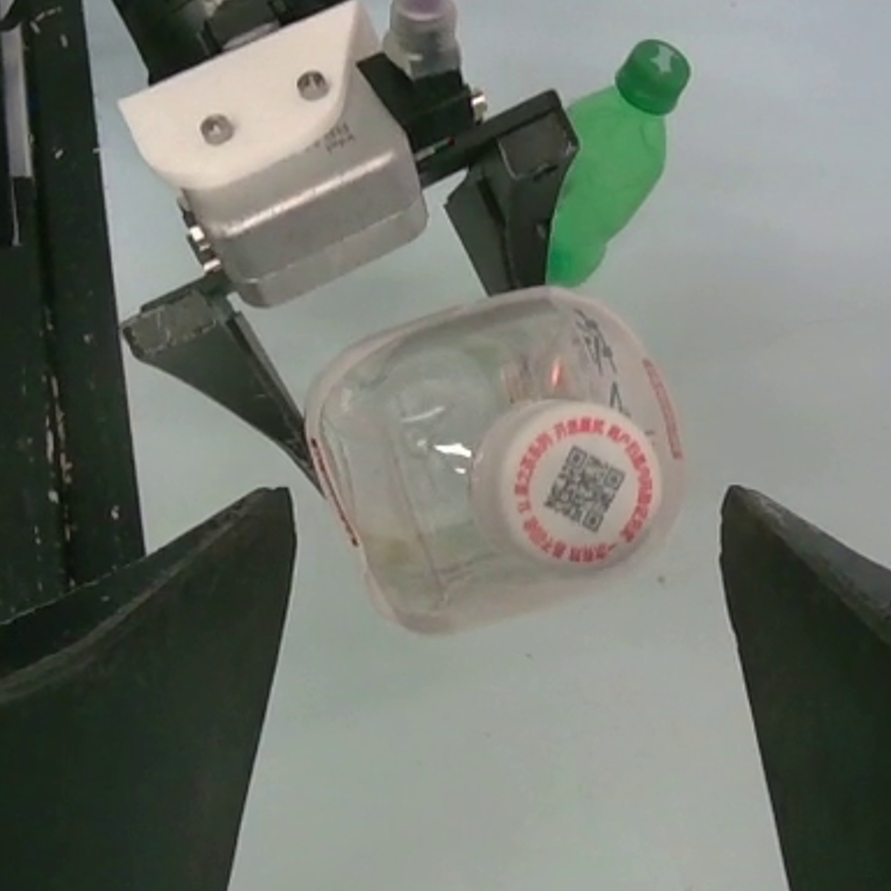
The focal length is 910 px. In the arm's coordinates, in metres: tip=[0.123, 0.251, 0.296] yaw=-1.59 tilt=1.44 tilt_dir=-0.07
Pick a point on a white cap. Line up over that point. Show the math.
White cap: pixel (564, 486)
Spot straight below the gripper: (491, 518)
Gap right in the image ≈ 0.011 m
Gap up in the image ≈ 0.005 m
Image right, in the arm's axes = (cos(yaw), sin(yaw)) = (cos(-1.59), sin(-1.59)) = (-0.019, -1.000)
Image up, in the arm's axes = (-sin(yaw), cos(yaw)) = (1.000, -0.019)
Move = gap right * image right + gap up * image up = 0.011 * (-0.019, -1.000) + 0.005 * (1.000, -0.019) = (0.005, -0.011) m
New position = tip + move = (0.123, 0.251) + (0.005, -0.011) = (0.128, 0.240) m
Distance to move = sqrt(0.005^2 + (-0.011)^2) = 0.012 m
Lined up before moving (within 0.02 m)? 0.012 < 0.02, so yes
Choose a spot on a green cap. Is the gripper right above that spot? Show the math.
Green cap: pixel (653, 80)
Spot straight below the gripper: (491, 518)
Gap right in the image ≈ 0.110 m
Gap up in the image ≈ 0.276 m
Image right, in the arm's axes = (cos(yaw), sin(yaw)) = (cos(-1.59), sin(-1.59)) = (-0.019, -1.000)
Image up, in the arm's axes = (-sin(yaw), cos(yaw)) = (1.000, -0.019)
Move = gap right * image right + gap up * image up = 0.110 * (-0.019, -1.000) + 0.276 * (1.000, -0.019) = (0.274, -0.115) m
New position = tip + move = (0.123, 0.251) + (0.274, -0.115) = (0.397, 0.136) m
Distance to move = sqrt(0.274^2 + (-0.115)^2) = 0.297 m
Lined up (within 0.02 m)? 0.297 >= 0.02, so no
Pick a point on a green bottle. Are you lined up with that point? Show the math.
Green bottle: pixel (618, 168)
Spot straight below the gripper: (491, 518)
Gap right in the image ≈ 0.113 m
Gap up in the image ≈ 0.265 m
Image right, in the arm's axes = (cos(yaw), sin(yaw)) = (cos(-1.59), sin(-1.59)) = (-0.019, -1.000)
Image up, in the arm's axes = (-sin(yaw), cos(yaw)) = (1.000, -0.019)
Move = gap right * image right + gap up * image up = 0.113 * (-0.019, -1.000) + 0.265 * (1.000, -0.019) = (0.263, -0.118) m
New position = tip + move = (0.123, 0.251) + (0.263, -0.118) = (0.386, 0.133) m
Distance to move = sqrt(0.263^2 + (-0.118)^2) = 0.288 m
Lined up (within 0.02 m)? 0.288 >= 0.02, so no
